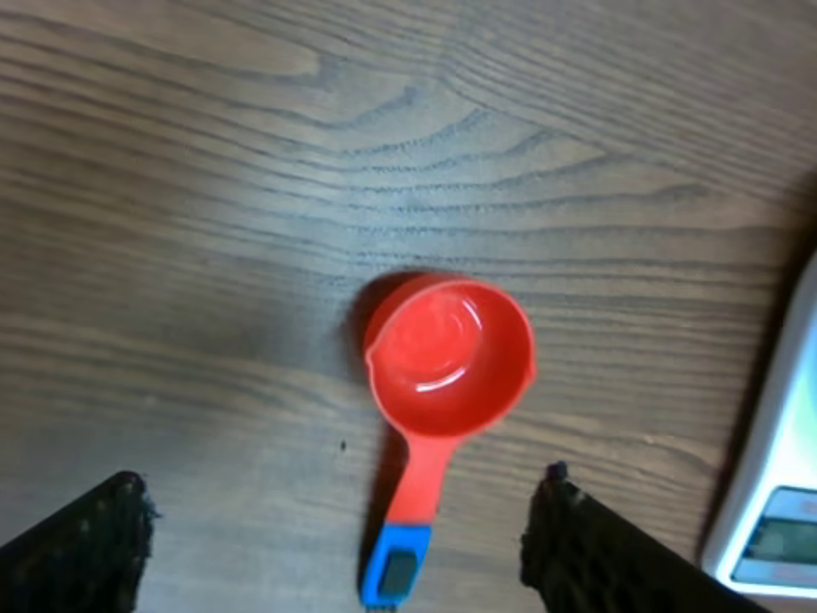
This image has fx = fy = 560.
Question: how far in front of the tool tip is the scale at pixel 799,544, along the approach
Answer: ~0.122m

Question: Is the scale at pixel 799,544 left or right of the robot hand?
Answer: right

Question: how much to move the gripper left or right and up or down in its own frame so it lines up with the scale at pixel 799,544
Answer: right: 0.223m, down: 0.152m

